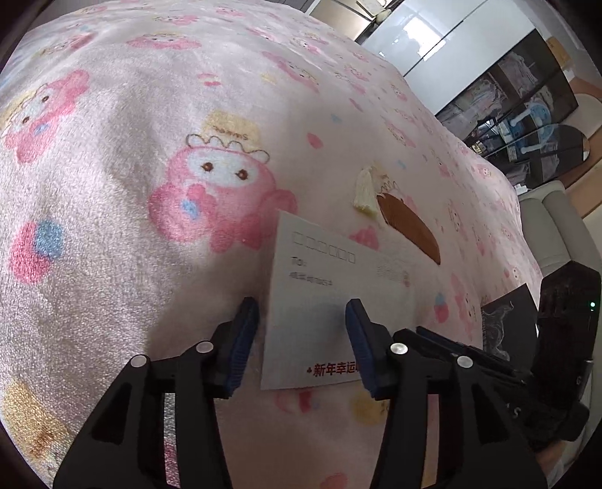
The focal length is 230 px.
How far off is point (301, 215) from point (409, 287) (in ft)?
0.368

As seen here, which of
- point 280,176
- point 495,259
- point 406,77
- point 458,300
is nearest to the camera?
point 280,176

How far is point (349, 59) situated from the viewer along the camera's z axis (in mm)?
528

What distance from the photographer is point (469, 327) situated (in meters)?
0.219

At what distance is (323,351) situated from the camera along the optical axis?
0.357 feet

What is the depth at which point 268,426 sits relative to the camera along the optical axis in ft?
0.259

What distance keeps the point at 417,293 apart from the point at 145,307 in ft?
0.648

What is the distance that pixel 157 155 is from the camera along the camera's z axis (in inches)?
3.97

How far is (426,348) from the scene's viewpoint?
124 mm

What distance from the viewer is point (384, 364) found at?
69 millimetres

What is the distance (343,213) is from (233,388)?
12.7cm

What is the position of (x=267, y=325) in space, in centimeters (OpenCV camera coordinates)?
(-1.4, 3.6, 9.8)

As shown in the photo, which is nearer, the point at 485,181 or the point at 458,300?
the point at 458,300

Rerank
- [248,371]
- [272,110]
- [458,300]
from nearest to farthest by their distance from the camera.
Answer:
[248,371] < [272,110] < [458,300]

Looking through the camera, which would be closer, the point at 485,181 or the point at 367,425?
the point at 367,425

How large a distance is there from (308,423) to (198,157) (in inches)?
5.96

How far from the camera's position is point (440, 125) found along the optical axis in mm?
844

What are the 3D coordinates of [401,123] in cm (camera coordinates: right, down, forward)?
(22.5, -26.9, 42.6)

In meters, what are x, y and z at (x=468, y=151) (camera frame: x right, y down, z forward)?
(0.848, -0.472, 0.863)

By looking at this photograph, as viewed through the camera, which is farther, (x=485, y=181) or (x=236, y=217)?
(x=485, y=181)

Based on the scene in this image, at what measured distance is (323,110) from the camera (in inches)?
8.50

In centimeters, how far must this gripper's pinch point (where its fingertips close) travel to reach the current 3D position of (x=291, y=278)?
2.7

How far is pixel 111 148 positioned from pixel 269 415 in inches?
5.93

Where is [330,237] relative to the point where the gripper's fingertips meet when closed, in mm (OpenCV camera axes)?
(18, -39, 4)

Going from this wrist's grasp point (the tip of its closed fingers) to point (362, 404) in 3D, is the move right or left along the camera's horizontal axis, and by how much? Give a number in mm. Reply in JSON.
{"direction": "right", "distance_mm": 37}

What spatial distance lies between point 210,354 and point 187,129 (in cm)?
12.4

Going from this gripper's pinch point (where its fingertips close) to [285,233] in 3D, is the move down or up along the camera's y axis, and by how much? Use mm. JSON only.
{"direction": "up", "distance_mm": 40}
